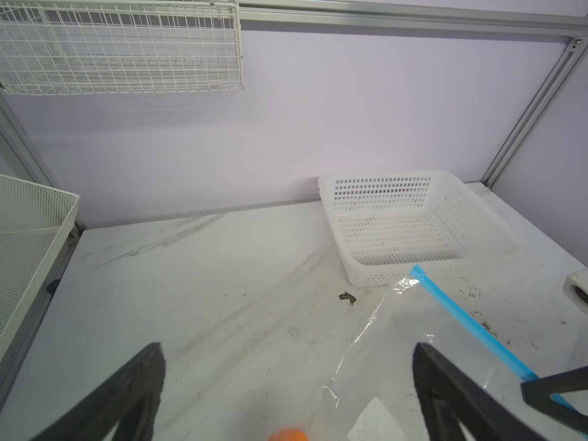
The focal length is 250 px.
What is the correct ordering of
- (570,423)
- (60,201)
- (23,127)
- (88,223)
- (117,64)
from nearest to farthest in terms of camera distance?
(570,423), (60,201), (117,64), (23,127), (88,223)

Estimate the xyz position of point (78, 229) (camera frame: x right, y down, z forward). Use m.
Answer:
(-0.497, 0.018, 0.564)

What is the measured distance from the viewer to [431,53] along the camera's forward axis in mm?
524

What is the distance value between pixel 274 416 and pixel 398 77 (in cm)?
63.2

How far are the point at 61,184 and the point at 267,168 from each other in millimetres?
437

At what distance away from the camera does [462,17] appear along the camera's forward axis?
18.72 inches

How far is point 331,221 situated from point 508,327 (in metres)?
0.37

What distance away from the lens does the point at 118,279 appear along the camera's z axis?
18.67 inches

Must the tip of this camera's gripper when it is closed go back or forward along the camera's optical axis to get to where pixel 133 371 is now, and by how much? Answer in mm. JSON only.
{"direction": "back", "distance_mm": 17}

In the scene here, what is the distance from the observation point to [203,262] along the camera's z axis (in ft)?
1.69

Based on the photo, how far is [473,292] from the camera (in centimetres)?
51.1

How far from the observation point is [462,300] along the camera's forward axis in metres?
0.49

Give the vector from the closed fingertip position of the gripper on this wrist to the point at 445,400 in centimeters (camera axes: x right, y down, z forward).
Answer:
(4.9, 0.3, -1.6)

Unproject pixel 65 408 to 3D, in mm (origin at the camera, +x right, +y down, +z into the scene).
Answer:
(-310, 239, 336)

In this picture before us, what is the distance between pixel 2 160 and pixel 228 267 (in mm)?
424

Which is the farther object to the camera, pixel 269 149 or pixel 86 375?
pixel 269 149

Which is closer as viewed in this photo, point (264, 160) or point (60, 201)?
point (60, 201)

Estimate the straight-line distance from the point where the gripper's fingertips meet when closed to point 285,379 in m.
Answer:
0.33

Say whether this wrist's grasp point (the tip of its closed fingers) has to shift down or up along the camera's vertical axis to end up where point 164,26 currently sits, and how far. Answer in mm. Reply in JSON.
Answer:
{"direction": "up", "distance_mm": 337}

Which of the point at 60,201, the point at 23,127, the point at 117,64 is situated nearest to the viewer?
the point at 60,201

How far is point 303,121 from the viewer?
0.55 meters

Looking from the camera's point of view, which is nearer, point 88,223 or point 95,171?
point 95,171

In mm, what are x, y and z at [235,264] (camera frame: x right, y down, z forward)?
(-124, 84, 518)

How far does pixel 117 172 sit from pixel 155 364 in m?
0.57

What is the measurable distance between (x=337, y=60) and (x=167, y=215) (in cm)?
51.6

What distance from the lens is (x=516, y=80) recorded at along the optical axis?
61.6 centimetres

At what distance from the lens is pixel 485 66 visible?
57.2 cm
